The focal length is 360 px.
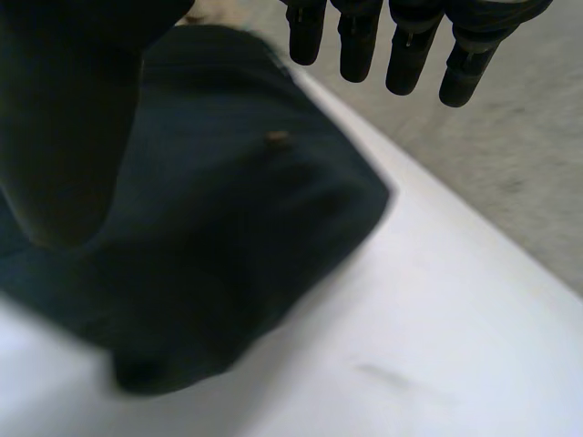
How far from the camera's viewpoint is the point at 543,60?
1.796 ft

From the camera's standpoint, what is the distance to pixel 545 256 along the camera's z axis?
59.1 cm

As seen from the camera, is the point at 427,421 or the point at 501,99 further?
the point at 501,99

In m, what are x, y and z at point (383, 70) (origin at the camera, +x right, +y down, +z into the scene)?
(0.186, -0.282, 0.695)

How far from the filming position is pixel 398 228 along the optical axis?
0.397 m

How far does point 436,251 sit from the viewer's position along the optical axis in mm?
404

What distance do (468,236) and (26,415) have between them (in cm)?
51.6

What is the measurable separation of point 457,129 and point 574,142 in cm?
16.9

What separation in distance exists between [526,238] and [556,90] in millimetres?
238

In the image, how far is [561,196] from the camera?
56.4 cm

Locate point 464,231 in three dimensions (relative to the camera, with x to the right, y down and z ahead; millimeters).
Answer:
(252, 23, 513)

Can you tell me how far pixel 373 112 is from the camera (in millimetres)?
723

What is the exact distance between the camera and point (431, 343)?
27.2 cm

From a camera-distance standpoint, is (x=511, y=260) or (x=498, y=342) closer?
(x=498, y=342)

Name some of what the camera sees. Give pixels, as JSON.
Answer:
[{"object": "small brass button", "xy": [277, 138]}, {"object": "cloth", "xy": [227, 227]}]

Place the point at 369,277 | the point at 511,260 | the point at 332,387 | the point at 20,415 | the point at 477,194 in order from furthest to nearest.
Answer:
the point at 477,194
the point at 511,260
the point at 369,277
the point at 332,387
the point at 20,415

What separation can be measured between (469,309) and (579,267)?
369 mm

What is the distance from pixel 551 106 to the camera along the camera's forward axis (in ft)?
1.809
